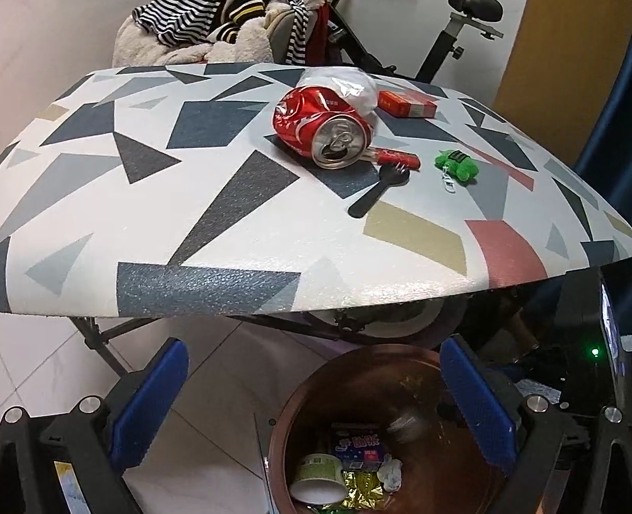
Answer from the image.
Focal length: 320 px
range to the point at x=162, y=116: 33.0 cm.
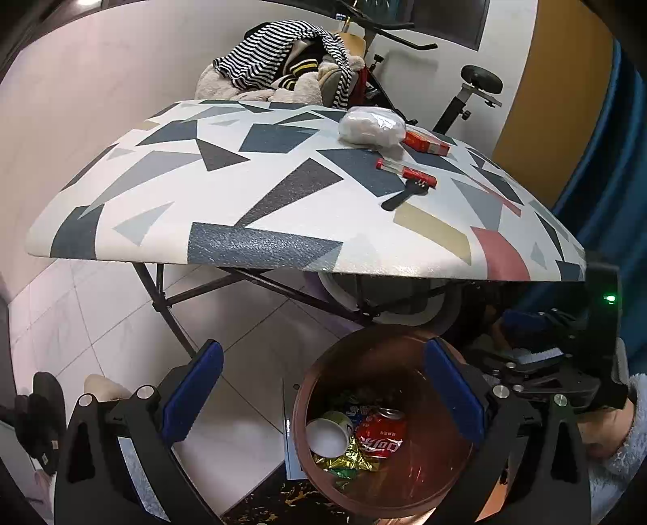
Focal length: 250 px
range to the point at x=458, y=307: 57.2 cm.
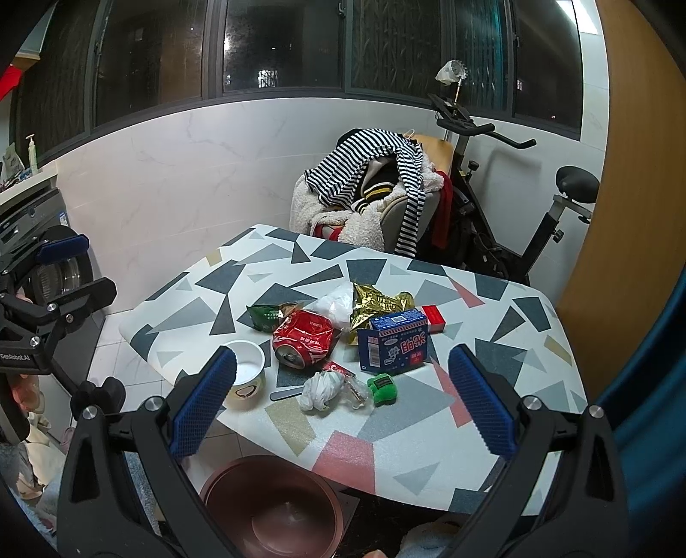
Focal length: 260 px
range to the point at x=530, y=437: 4.9 cm.
